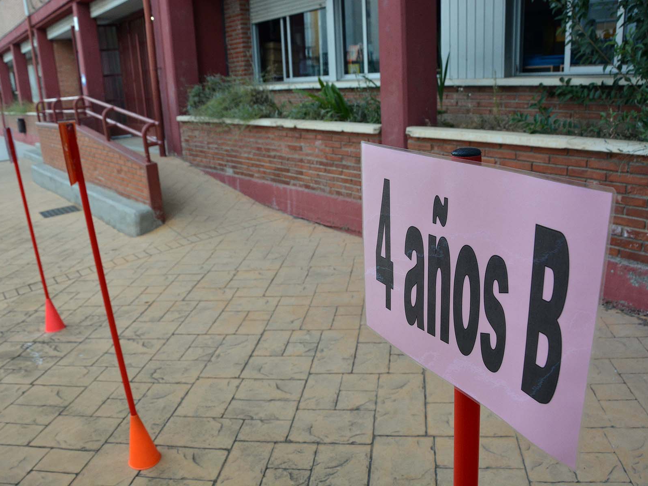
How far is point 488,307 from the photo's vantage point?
4.52ft

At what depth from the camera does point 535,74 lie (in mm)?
6904

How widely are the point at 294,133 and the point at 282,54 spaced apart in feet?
14.8

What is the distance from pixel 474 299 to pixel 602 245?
0.40 m

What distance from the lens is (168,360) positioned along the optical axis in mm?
4126

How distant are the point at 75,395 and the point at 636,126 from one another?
4398mm

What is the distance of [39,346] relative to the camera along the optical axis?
4600 millimetres

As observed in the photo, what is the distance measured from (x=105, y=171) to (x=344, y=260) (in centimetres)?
470

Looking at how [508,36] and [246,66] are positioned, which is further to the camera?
[246,66]

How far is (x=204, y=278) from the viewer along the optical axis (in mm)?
5712

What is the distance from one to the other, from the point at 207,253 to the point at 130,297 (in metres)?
1.22

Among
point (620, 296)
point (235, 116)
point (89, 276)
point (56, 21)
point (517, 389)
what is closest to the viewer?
point (517, 389)

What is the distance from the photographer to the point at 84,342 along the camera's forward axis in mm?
4609

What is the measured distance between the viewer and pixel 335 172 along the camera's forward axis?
6.73 meters

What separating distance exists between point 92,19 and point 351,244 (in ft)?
36.0

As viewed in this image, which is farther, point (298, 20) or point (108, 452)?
point (298, 20)

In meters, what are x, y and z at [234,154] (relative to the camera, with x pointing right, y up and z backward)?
(-1.35, 1.34, -8.50)

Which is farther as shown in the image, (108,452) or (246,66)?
(246,66)

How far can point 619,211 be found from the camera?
13.6 ft

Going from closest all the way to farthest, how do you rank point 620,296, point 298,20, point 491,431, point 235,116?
1. point 491,431
2. point 620,296
3. point 235,116
4. point 298,20

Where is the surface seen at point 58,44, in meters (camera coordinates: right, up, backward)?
(-8.18, 6.10, -17.31)

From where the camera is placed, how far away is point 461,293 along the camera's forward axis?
1454 millimetres

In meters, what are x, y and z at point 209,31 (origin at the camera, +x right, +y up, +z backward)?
(-2.19, 4.04, -10.75)
